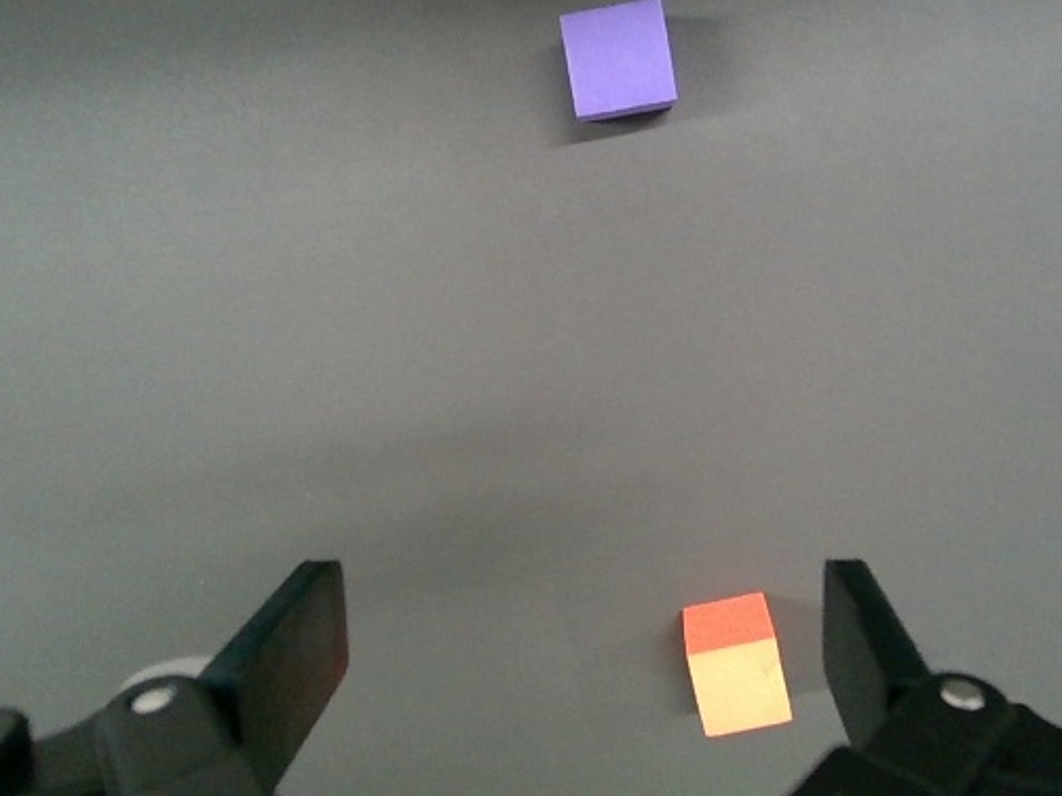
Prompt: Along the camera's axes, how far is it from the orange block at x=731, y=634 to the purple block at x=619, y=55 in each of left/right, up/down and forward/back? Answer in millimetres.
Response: left 76 mm, up 371 mm and back 76 mm

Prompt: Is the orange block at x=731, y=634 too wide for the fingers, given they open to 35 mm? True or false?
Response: true

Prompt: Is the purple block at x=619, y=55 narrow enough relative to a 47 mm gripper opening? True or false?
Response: false

